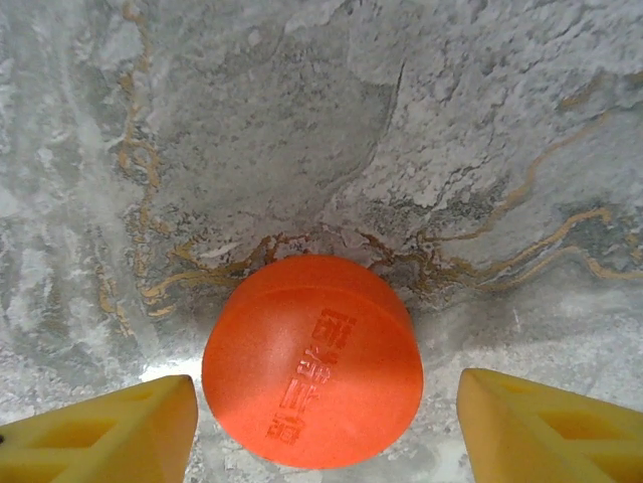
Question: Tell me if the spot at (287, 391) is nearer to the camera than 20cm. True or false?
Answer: true

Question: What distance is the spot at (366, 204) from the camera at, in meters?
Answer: 0.093

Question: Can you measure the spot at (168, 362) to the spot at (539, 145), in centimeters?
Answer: 11.0

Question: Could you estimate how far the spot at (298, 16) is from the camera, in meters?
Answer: 0.081

